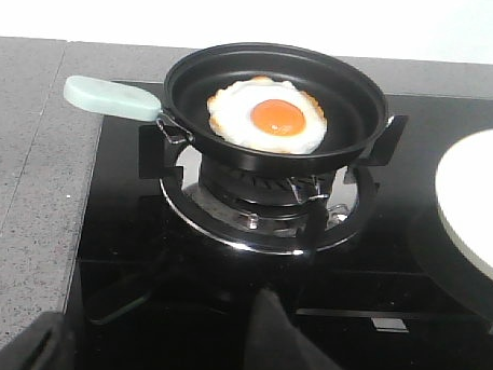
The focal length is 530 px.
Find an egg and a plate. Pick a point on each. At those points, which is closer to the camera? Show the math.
Egg: at (259, 113), depth ≈ 39.6 cm
Plate: at (475, 176), depth ≈ 46.9 cm
Compare the depths: 39.6 < 46.9
Closer: egg
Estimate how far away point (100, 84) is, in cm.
33.9
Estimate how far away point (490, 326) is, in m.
0.355
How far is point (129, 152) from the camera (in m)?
0.489
